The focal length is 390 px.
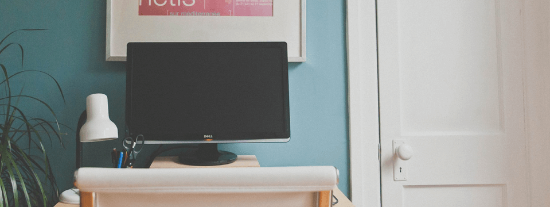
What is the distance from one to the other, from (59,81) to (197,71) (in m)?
0.62

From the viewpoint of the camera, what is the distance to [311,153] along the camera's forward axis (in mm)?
1674

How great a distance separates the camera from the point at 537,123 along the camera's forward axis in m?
1.76

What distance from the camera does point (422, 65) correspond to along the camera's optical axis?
1729 mm

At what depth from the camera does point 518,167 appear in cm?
175

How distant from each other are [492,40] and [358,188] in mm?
838

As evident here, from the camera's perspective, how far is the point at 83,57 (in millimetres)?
1545

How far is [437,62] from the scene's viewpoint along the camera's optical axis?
5.70 feet

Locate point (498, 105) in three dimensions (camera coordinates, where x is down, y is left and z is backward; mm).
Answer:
(9, -923, -1758)

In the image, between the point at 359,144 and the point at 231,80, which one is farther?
the point at 359,144

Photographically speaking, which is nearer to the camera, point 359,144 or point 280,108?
point 280,108

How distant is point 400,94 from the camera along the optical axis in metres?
1.72

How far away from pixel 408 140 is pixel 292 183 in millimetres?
1135

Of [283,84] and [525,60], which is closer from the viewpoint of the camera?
[283,84]

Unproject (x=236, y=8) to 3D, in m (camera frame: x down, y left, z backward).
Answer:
(-0.39, 0.16, -1.60)

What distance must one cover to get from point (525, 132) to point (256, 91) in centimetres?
116

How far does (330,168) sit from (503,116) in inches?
52.8

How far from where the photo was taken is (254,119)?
1.41m

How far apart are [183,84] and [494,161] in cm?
131

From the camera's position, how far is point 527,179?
5.76 ft

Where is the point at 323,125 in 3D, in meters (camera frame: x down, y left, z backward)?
(0.09, -0.20, -1.68)
